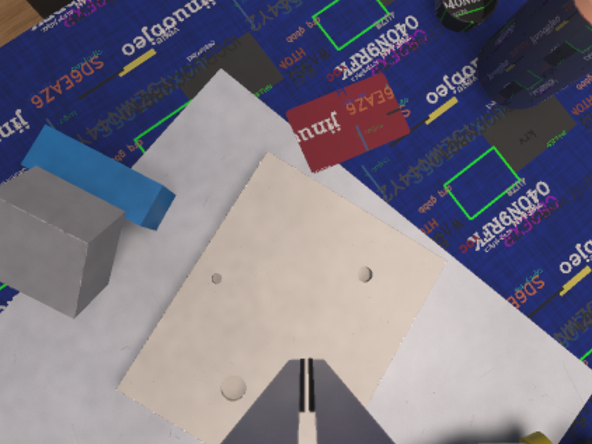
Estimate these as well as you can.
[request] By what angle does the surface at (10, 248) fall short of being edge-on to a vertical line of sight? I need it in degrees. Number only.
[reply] 49
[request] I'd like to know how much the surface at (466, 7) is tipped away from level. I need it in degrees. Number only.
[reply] 0
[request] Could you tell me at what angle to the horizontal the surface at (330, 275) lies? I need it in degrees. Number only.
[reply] 0
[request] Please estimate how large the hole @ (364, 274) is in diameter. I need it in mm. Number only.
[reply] 12
